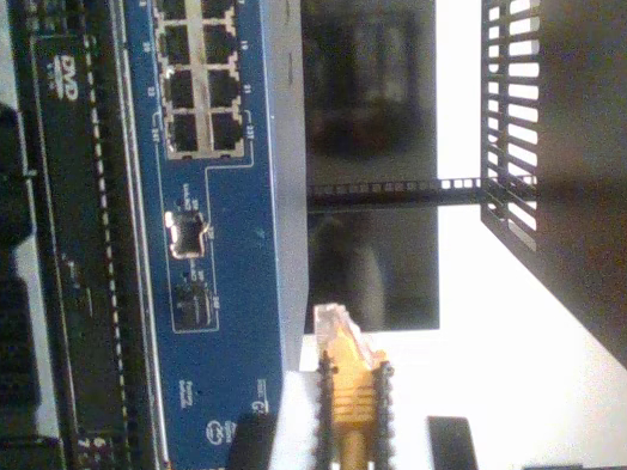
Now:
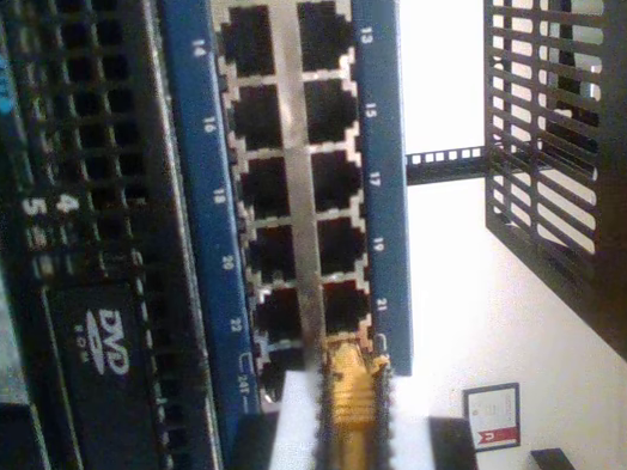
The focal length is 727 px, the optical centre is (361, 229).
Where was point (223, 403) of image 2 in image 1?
[141, 145]
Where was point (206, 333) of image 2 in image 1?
[132, 94]
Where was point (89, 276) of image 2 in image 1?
[57, 33]
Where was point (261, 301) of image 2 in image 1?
[168, 77]
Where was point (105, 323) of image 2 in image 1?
[65, 65]
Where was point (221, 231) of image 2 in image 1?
[143, 25]
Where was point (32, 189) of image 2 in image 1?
out of view
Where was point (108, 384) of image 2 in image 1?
[64, 107]
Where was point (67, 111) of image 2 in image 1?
out of view
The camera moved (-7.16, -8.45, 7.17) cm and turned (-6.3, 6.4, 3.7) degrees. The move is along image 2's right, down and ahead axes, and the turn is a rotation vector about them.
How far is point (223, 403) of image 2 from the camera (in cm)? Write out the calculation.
Same point in image 1: (141, 145)
Lens distortion: small
With the camera's turn undone = (141, 145) rotated by (6.3, -6.4, -3.7) degrees = (36, 75)
Parallax in y = 75 − 403 = -328 px
Pixels from centre = 75 − 229 = -154 px
Depth = (focal length × move down − pixels from centre × move ahead) ÷ parallax = (727 × (-8.45) − (-154) × 7.17) ÷ (-328) = (-6143.15 − (-1104.18)) ÷ (-328) = -5038.97 ÷ (-328) = 15.4 cm
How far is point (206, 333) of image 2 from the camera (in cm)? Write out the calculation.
Same point in image 1: (132, 94)
Lens distortion: small
With the camera's turn undone = (132, 94) rotated by (6.3, -6.4, -3.7) degrees = (20, 20)
Parallax in y = 20 − 333 = -313 px
Pixels from centre = 20 − 229 = -209 px
Depth = (focal length × move down − pixels from centre × move ahead) ÷ parallax = (727 × (-8.45) − (-209) × 7.17) ÷ (-313) = (-6143.15 − (-1498.53)) ÷ (-313) = -4644.62 ÷ (-313) = 14.8 cm
